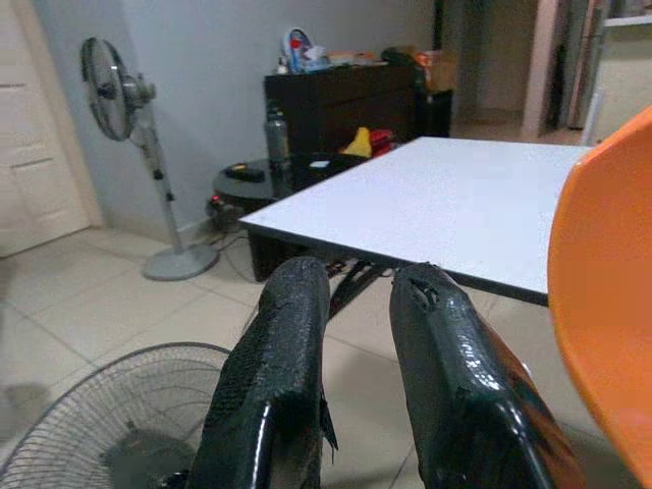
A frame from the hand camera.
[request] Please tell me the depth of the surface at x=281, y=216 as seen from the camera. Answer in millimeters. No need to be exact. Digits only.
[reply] 716
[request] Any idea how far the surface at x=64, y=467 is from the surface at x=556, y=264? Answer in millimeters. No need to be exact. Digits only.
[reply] 687
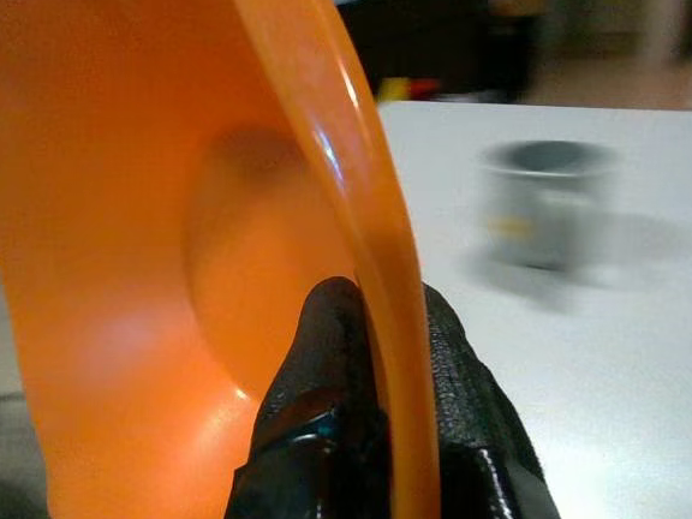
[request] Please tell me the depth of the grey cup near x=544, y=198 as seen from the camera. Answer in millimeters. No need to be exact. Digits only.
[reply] 369
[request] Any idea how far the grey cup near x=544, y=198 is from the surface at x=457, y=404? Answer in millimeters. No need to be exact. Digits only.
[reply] 340
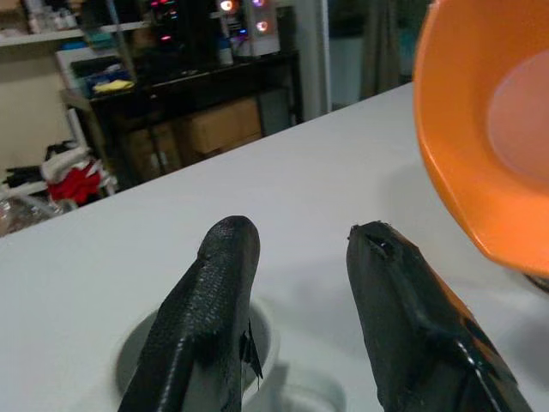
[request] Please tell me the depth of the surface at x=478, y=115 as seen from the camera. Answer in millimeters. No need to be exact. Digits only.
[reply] 221
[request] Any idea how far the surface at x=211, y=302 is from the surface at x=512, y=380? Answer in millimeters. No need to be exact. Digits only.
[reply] 54
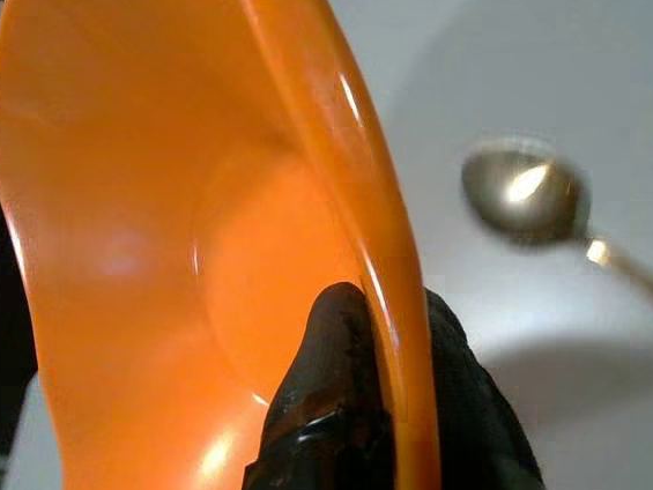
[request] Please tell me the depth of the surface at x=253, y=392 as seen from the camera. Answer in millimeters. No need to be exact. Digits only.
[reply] 178
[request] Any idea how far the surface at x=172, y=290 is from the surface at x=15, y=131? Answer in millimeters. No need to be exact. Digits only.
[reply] 78
